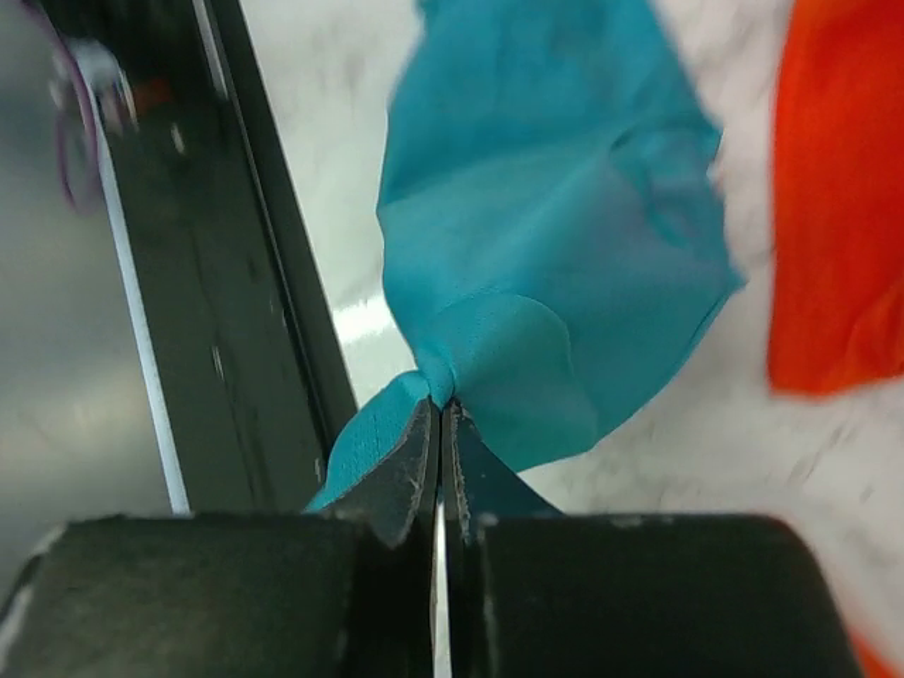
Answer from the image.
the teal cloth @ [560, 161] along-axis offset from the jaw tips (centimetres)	25.7
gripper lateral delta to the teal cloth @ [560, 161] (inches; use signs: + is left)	-3.1
